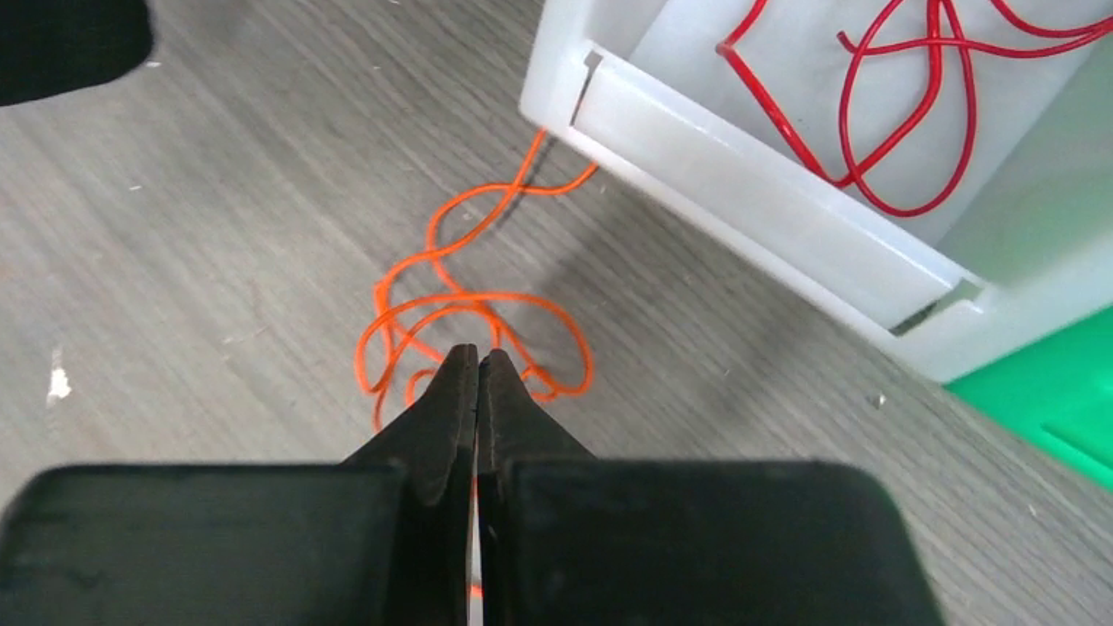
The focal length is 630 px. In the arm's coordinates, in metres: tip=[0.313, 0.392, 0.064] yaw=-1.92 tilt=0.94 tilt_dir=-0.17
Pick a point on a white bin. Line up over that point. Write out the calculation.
White bin: pixel (956, 283)
Where the gripper would land: (515, 349)
Error right in the image ~ 0.102 m
Error up in the image ~ 0.017 m
Image right, in the arm's axes = (cos(yaw), sin(yaw)) = (cos(-1.92), sin(-1.92)) = (-0.342, -0.940)
Image up, in the arm's axes = (-sin(yaw), cos(yaw)) = (0.940, -0.342)
Move = error right * image right + error up * image up = 0.102 * (-0.342, -0.940) + 0.017 * (0.940, -0.342) = (-0.019, -0.102) m
New position = tip + move = (0.313, 0.392) + (-0.019, -0.102) = (0.294, 0.290) m
Distance to move = sqrt((-0.019)**2 + (-0.102)**2) = 0.104 m
Lined up already (within 0.02 m)? 0.104 >= 0.02, so no
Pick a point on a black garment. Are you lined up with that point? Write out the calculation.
Black garment: pixel (13, 13)
Where the gripper would land: (515, 349)
Error right in the image ~ -0.081 m
Error up in the image ~ 0.070 m
Image right, in the arm's axes = (cos(yaw), sin(yaw)) = (cos(-1.92), sin(-1.92)) = (-0.342, -0.940)
Image up, in the arm's axes = (-sin(yaw), cos(yaw)) = (0.940, -0.342)
Move = error right * image right + error up * image up = -0.081 * (-0.342, -0.940) + 0.070 * (0.940, -0.342) = (0.094, 0.052) m
New position = tip + move = (0.313, 0.392) + (0.094, 0.052) = (0.407, 0.444) m
Distance to move = sqrt(0.094**2 + 0.052**2) = 0.107 m
Lined up (within 0.02 m)? 0.107 >= 0.02, so no
